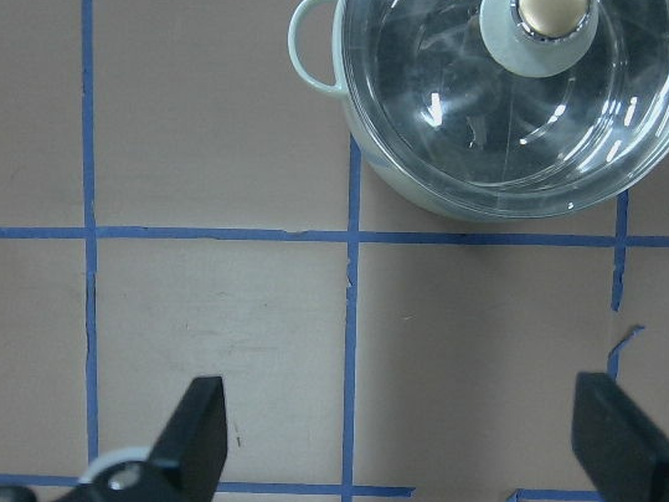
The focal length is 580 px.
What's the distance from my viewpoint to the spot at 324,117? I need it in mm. 511 millimeters
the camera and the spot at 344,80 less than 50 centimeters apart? Yes
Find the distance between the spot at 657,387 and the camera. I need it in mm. 513 millimeters
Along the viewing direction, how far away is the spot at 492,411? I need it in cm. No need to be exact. 52 centimeters
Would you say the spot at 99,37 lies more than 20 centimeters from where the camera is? Yes
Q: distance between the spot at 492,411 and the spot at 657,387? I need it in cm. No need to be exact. 15 centimeters
